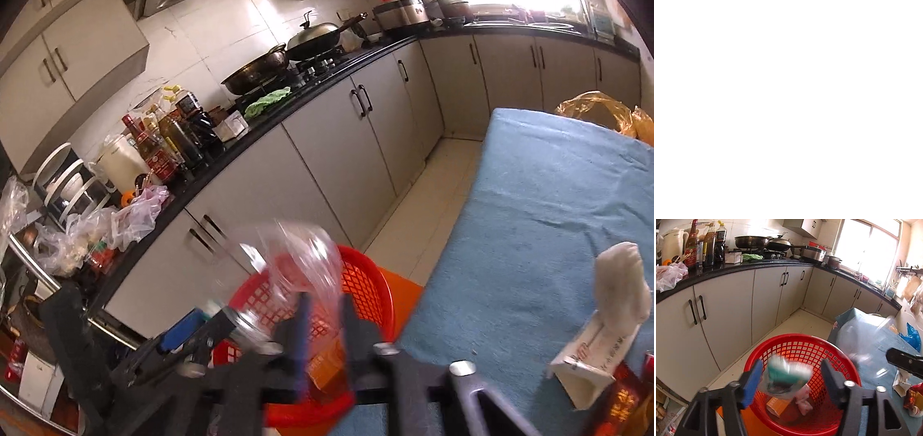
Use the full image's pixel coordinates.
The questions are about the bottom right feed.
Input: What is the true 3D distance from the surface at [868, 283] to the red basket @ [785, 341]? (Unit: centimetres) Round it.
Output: 201 cm
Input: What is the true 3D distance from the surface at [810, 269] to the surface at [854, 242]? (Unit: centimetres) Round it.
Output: 116 cm
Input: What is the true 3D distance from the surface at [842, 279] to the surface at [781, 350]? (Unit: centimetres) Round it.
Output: 151 cm
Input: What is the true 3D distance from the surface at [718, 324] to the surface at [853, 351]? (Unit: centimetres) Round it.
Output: 65 cm
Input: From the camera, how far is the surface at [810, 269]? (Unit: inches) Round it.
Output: 55 in
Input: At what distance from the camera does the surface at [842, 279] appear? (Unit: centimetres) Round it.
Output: 136 cm
